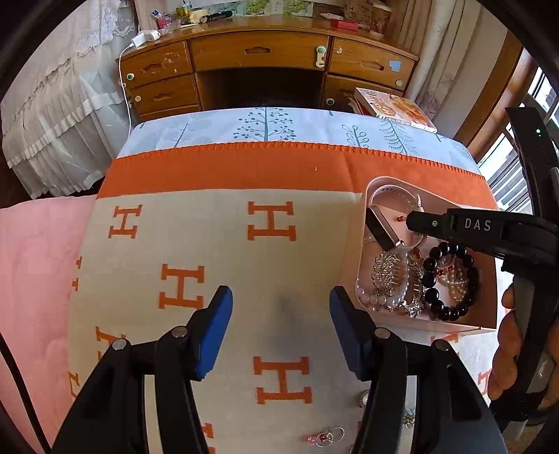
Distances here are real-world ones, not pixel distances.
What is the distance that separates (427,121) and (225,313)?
0.761 metres

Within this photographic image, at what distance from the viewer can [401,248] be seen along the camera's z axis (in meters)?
0.173

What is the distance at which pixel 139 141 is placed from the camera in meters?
0.267

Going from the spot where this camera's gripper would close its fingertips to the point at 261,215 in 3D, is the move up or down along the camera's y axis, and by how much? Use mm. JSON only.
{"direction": "up", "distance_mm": 57}

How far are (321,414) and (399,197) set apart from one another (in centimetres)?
22.2

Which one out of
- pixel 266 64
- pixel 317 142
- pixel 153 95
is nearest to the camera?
pixel 317 142

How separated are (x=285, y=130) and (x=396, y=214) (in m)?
0.182

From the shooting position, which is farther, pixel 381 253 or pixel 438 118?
pixel 438 118

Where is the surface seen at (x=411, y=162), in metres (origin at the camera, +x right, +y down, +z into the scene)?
(0.194, -0.109, 0.256)

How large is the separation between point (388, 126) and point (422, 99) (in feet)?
2.106

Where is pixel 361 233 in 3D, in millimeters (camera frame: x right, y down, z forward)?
(63, -3, 155)

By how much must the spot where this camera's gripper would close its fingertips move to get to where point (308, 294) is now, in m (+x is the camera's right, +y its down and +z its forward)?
(0.027, 0.015, 0.051)

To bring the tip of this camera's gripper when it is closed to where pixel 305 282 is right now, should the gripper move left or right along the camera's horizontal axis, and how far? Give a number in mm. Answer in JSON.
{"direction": "right", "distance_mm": 24}

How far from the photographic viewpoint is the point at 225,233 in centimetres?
20.4

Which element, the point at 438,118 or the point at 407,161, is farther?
the point at 438,118

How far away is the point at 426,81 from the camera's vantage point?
52.5cm

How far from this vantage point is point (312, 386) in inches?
5.80

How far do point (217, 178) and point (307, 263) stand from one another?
0.450 ft

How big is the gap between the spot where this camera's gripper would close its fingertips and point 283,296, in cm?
5.3

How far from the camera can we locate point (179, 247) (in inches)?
7.73

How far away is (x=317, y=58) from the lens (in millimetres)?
555

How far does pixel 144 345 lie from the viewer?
70 millimetres

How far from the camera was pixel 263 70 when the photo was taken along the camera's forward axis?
694 mm

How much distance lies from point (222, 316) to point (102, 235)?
215 mm

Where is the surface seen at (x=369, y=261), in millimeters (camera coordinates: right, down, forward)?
(83, 22, 184)

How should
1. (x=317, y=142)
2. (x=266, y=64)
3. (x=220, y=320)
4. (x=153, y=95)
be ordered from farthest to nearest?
(x=153, y=95) → (x=266, y=64) → (x=317, y=142) → (x=220, y=320)

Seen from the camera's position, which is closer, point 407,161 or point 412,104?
point 407,161
